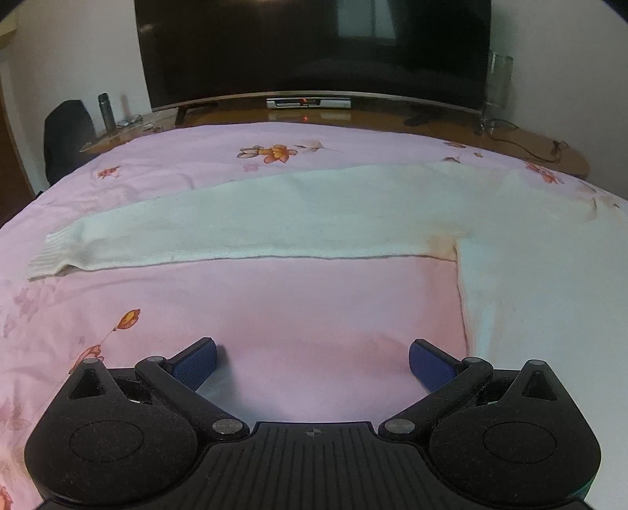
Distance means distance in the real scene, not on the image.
Based on this photo, what's the distance between the spot at (x=83, y=295) and the spot at (x=324, y=395)? 19 centimetres
30 centimetres: is the spot at (x=237, y=52) farther than that from the camera? Reply YES or NO. YES
Now determine: the spot at (x=83, y=295) or the spot at (x=324, y=395), which is farther from the camera? the spot at (x=83, y=295)
At what distance from the camera does the spot at (x=527, y=119) appear? 77 centimetres
How far is the spot at (x=129, y=434) from me, looking through this camera? 5 centimetres
From this vantage point, how far off is the spot at (x=70, y=269)? 19 centimetres
What's the as-the-crow-flies distance from the spot at (x=70, y=269) to the spot at (x=399, y=193)? 30 centimetres
